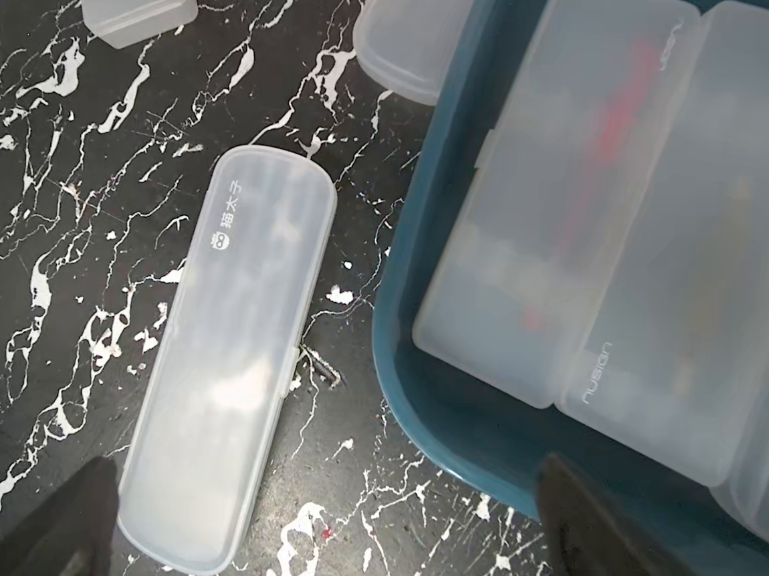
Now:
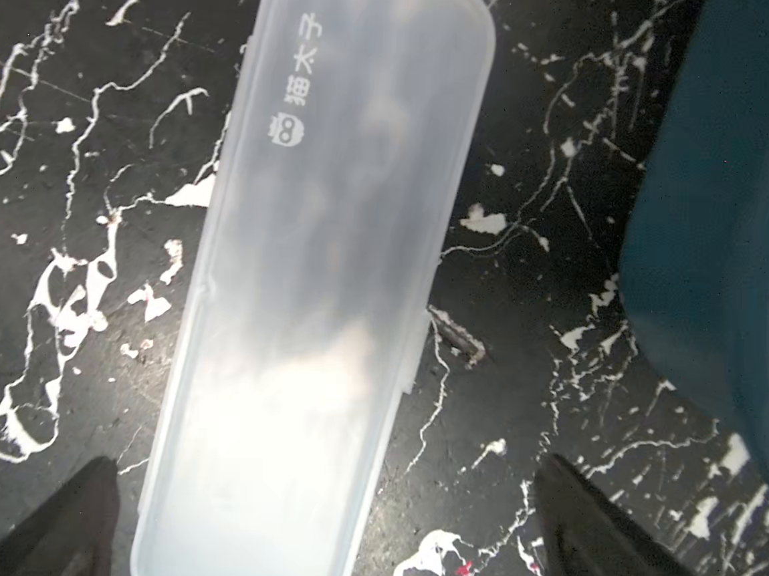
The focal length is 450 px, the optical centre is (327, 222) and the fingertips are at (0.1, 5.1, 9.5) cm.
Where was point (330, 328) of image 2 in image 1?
[247, 359]
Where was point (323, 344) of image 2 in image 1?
[242, 369]
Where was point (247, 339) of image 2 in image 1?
[197, 365]
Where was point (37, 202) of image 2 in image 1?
[91, 278]
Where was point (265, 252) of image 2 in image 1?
[211, 311]
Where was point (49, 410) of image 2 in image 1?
[82, 406]
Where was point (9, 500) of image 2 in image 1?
[51, 465]
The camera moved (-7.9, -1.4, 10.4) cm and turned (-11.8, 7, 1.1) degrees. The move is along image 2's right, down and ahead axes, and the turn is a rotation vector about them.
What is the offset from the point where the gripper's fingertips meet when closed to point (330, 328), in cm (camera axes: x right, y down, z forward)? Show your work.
Same point in image 1: (247, 359)
Lens distortion: small
Without the rotation = (247, 359) rotated by (11.8, -7, -1.1) degrees = (195, 267)
Shift in x = 195 − 330 = -135 px
Pixels from centre = 195 − 327 = -132 px
Depth = (focal length × move right − pixels from centre × move ahead) ÷ shift = (450 × (-7.9) − (-132) × 10.4) ÷ (-135) = (-3555 − (-1372.8)) ÷ (-135) = -2182.2 ÷ (-135) = 16.2 cm
Right of the camera ≈ 0.1 cm
Down from the camera ≈ 3.6 cm
From the fingertips = (right, down, depth) − fingertips = (0.1, 3.6, 16.2) − (0.1, 5.1, 9.5) = (0.0, -1.5, 6.7) cm
Would closing now pinch that exact spot? no
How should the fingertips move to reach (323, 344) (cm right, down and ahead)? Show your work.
Same point in image 1: (242, 369)
Lens distortion: small
Without the rotation = (242, 369) rotated by (11.8, -7, -1.1) degrees = (190, 276)
Shift in x = 190 − 323 = -133 px
Pixels from centre = 190 − 327 = -137 px
Depth = (focal length × move right − pixels from centre × move ahead) ÷ shift = (450 × (-7.9) − (-137) × 10.4) ÷ (-133) = (-3555 − (-1424.8)) ÷ (-133) = -2130.2 ÷ (-133) = 16.0 cm
Right of the camera ≈ -0.1 cm
Down from the camera ≈ 4.1 cm
From the fingertips = (right, down, depth) − fingertips = (-0.1, 4.1, 16.0) − (0.1, 5.1, 9.5) = (-0.2, -1.0, 6.5) cm
Would closing now pinch that exact spot? no
